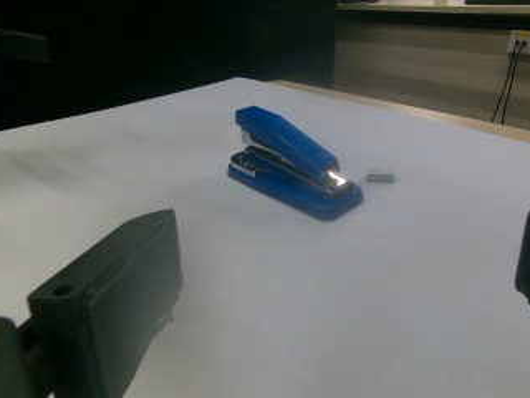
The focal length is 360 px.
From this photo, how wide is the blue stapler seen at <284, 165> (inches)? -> 2.3
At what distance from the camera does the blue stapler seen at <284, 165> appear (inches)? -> 12.1
